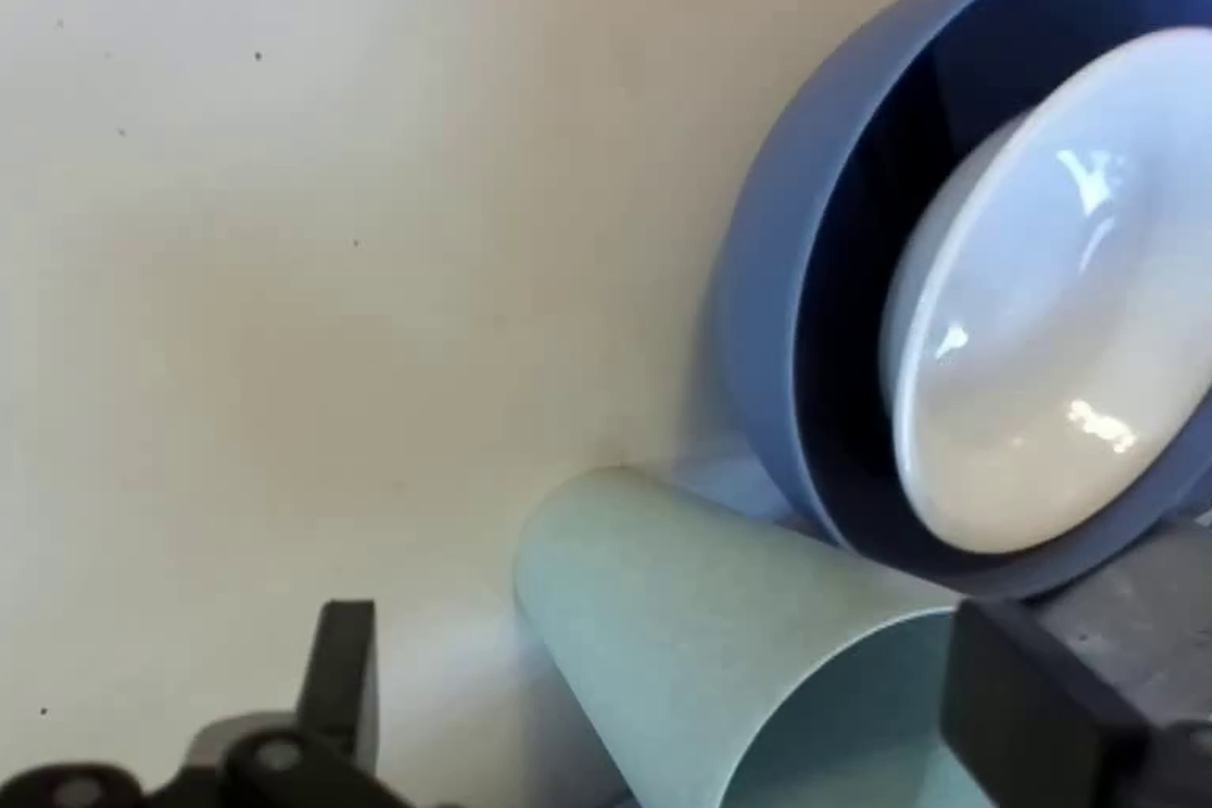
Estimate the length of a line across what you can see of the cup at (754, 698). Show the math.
True span ~ 7.7 cm
Endpoints: (624, 778), (936, 587)
Span in pixels = sqrt((936 - 624)**2 + (778 - 587)**2) = 366 px
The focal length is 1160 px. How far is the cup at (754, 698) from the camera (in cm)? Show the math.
Depth = focal length * true span / span in pixels = 1160 * 7.7 / 366 = 24.4 cm
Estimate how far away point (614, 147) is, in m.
0.292
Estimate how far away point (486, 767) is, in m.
0.359
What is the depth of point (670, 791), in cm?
23.4
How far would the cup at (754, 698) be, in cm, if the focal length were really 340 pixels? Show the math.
Depth = focal length * true span / span in pixels = 340 * 7.7 / 366 = 7.2 cm
